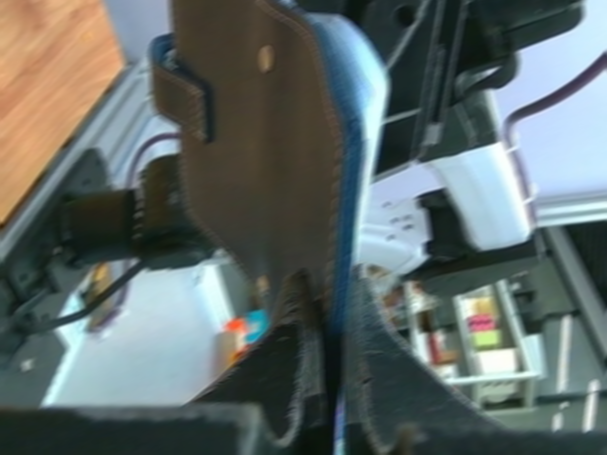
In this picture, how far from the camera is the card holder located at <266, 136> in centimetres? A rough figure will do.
14
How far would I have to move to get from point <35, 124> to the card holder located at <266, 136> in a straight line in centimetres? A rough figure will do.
45
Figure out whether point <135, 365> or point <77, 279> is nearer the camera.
point <77, 279>
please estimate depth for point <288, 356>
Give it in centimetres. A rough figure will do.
9
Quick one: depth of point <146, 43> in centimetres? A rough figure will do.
77
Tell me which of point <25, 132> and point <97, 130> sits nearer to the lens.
point <25, 132>
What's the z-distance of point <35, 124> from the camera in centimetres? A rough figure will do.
53
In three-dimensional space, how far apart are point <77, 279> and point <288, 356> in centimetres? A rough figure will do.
50
